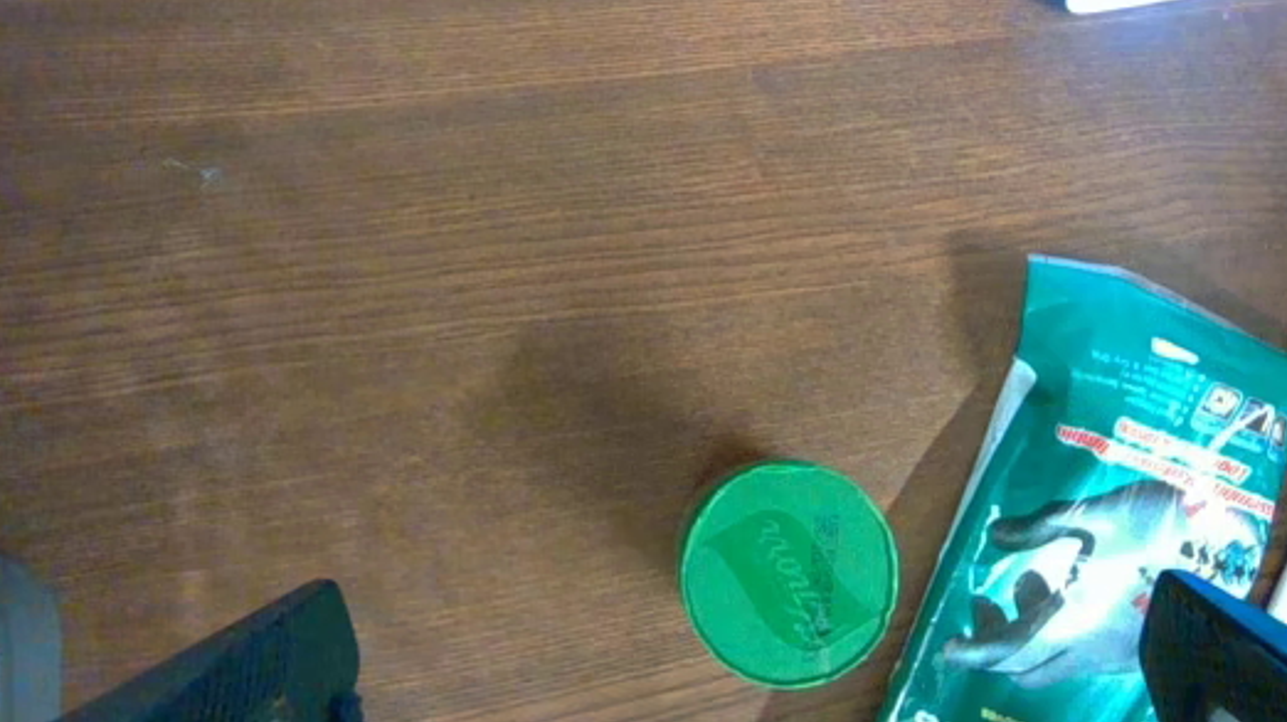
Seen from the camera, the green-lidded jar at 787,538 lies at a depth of 24.4 cm.
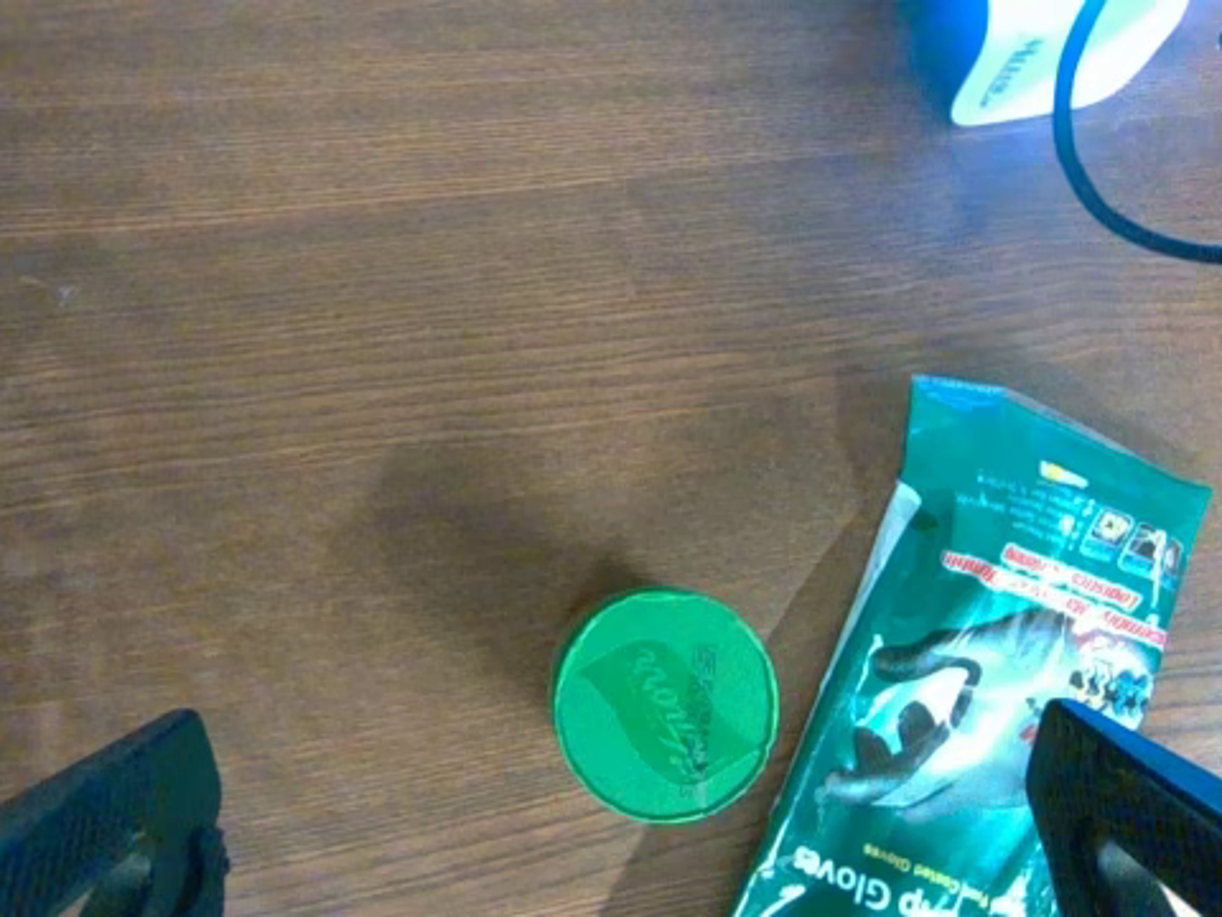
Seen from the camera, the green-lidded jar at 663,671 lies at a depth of 24.4 cm.
